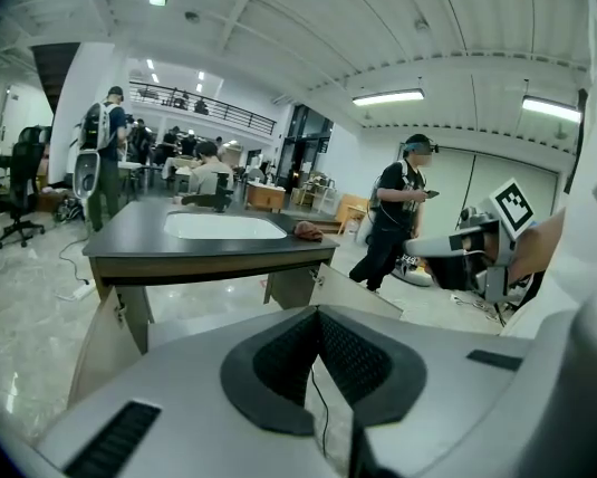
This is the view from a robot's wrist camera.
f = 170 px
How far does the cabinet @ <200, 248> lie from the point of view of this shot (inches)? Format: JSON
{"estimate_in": 16.0}
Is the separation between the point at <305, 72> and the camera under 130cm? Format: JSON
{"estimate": false}
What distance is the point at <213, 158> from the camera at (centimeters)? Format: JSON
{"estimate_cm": 147.6}
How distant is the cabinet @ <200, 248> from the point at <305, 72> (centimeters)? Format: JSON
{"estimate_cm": 353.2}
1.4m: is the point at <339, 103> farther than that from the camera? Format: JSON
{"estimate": true}
